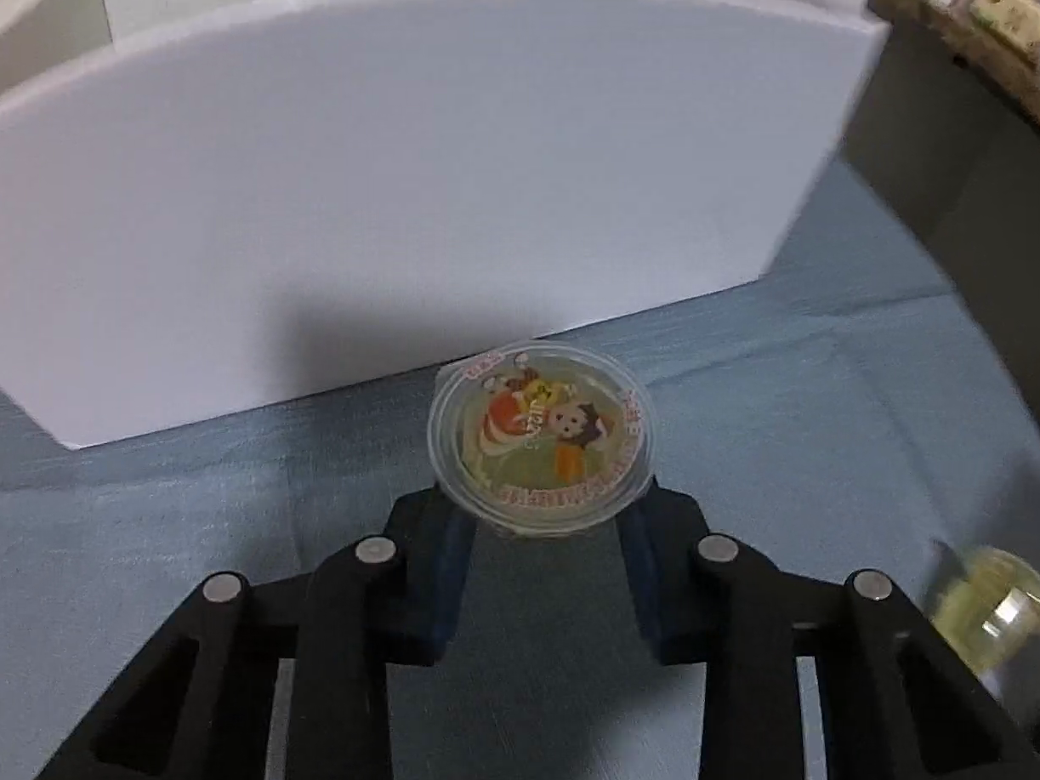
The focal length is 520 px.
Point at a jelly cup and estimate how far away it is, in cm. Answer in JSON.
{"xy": [542, 437], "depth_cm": 10.6}
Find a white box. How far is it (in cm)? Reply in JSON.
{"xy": [387, 203], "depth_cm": 11.0}
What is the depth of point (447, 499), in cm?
9.8
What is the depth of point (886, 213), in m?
0.279
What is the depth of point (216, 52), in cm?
6.7
